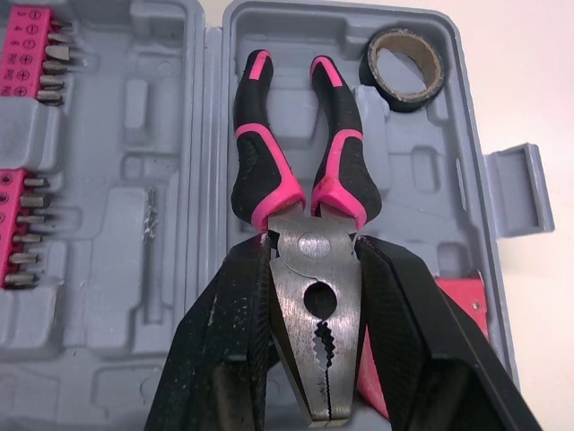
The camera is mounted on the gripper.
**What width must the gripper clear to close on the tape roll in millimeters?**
Roughly 42 mm

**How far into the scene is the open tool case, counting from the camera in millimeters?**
Roughly 134 mm

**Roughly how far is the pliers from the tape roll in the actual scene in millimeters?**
Roughly 92 mm

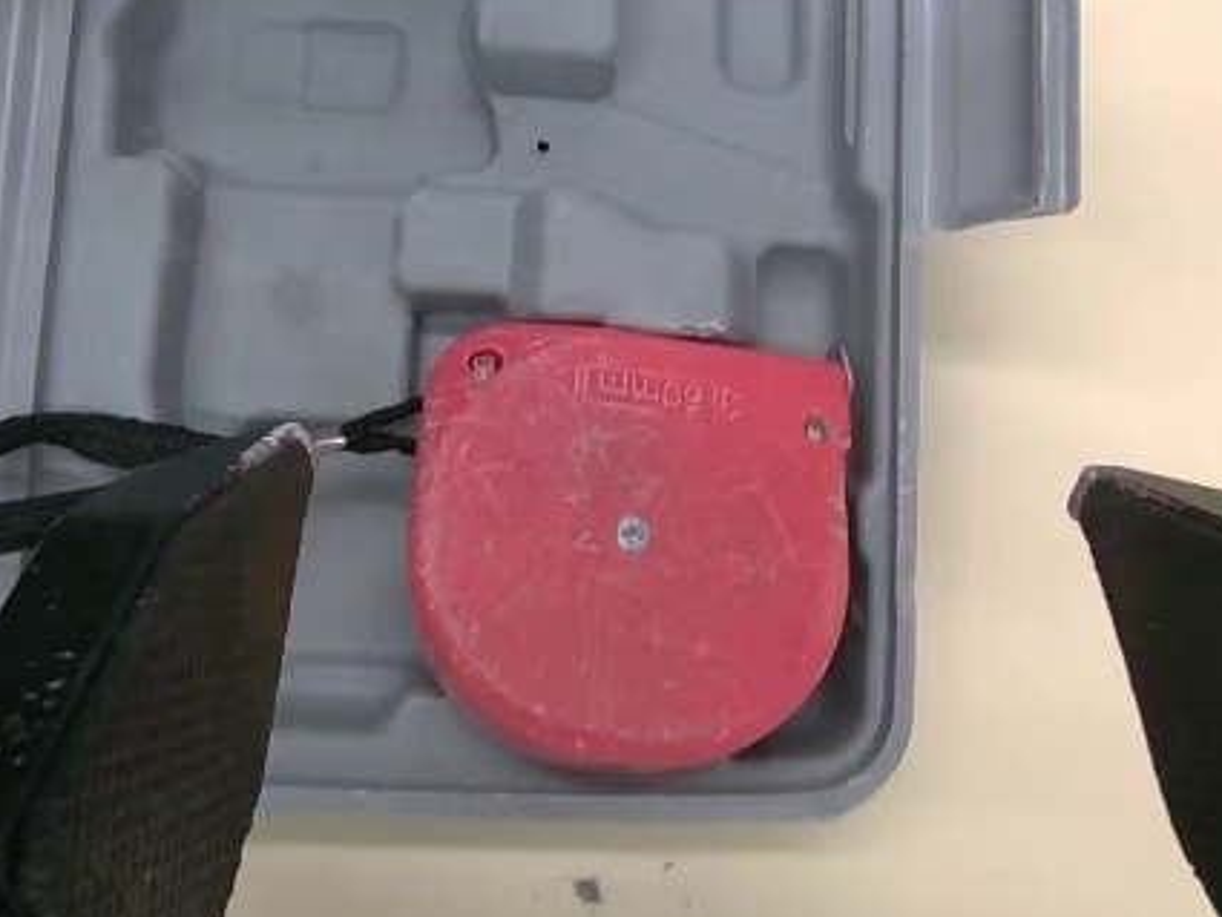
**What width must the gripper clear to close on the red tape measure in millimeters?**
Roughly 58 mm

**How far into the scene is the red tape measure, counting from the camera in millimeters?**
Roughly 145 mm

